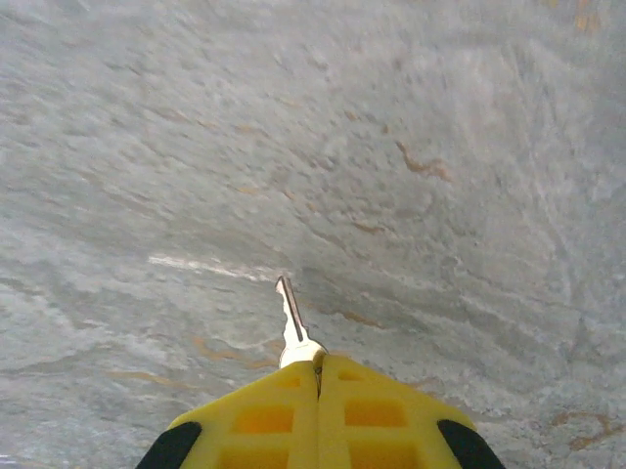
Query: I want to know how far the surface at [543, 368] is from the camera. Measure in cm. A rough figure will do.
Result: It's 11 cm away.
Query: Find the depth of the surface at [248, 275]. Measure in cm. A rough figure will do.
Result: Somewhere near 11 cm.
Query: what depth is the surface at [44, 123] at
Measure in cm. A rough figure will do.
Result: The camera is 11 cm from the surface at [44, 123].
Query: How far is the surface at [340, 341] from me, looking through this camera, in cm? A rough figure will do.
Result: 11 cm, roughly.
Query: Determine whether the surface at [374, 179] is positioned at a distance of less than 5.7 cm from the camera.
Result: No.
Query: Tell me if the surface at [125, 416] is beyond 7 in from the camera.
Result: No.
